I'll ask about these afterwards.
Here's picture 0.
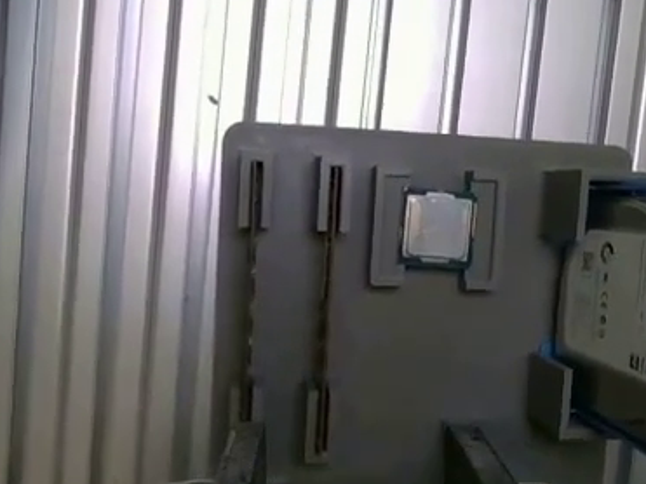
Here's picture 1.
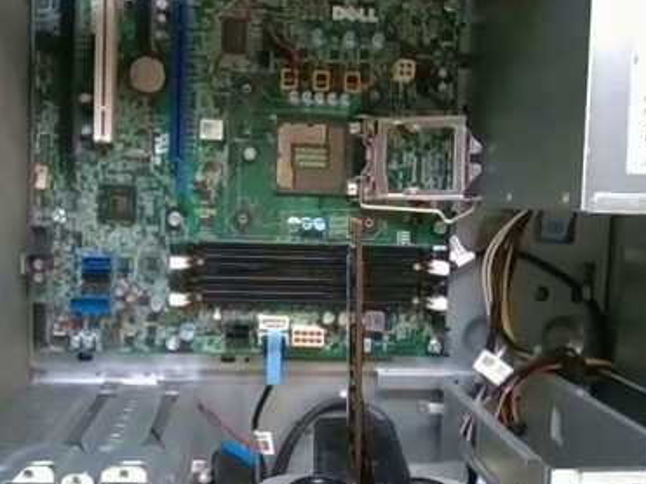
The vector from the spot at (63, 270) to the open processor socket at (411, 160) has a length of 8.3 inches.
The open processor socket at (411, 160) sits 16.0 inches from the camera.
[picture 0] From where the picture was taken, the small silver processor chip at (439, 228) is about 13.0 inches away.
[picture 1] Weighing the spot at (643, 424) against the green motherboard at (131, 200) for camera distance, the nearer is the spot at (643, 424).
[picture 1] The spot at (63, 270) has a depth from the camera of 15.3 inches.
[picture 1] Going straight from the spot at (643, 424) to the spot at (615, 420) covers 0.5 inches.
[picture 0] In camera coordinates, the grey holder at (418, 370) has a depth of 13.7 inches.
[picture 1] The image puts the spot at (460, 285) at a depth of 16.8 inches.
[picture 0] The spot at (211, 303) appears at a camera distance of 13.3 inches.
